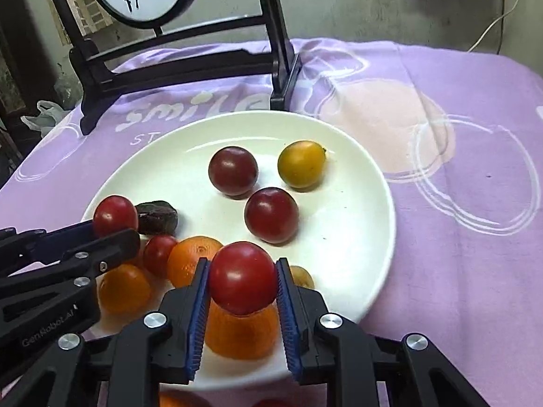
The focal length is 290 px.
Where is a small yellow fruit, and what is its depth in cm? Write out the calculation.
Pixel: (301, 165)
Endpoints: (299, 188), (303, 140)
Apparent size = √((303 − 299)² + (188 − 140)²) = 48 px
True size ≈ 3.8 cm
Depth = focal length × true size ÷ apparent size = 290 × 3.8 ÷ 48 = 23.0 cm
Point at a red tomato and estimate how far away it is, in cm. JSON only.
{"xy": [243, 281], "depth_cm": 10.3}
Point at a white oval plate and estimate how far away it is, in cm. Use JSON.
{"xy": [345, 241], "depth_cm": 19.5}
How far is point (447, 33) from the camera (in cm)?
66.8
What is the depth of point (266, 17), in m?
0.292
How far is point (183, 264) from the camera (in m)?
0.175
